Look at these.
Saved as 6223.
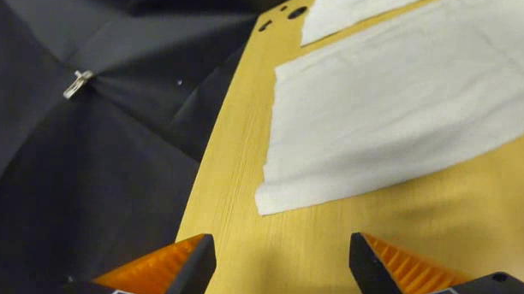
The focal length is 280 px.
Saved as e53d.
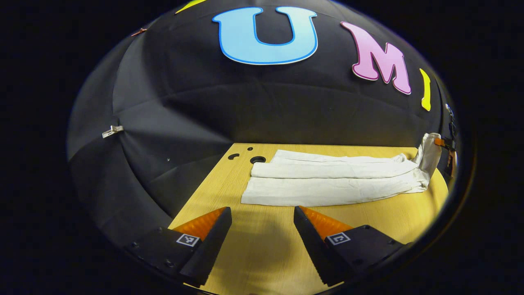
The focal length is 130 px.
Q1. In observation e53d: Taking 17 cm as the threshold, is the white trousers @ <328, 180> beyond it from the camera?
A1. Yes

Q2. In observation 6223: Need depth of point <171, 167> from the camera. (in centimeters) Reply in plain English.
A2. It's about 77.0 cm away.

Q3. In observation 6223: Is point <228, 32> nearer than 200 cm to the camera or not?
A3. Yes

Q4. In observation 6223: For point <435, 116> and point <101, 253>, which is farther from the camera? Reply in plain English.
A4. I think point <101, 253>.

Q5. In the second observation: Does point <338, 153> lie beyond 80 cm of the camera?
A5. No

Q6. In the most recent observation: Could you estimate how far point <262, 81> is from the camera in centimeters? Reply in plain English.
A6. It's about 33.6 cm away.

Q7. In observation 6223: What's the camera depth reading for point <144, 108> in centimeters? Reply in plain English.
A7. About 70.9 cm.

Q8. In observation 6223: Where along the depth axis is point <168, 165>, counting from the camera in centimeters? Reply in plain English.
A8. 76.4 cm or so.

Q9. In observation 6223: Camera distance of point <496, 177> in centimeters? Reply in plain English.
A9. Its depth is about 14.3 cm.

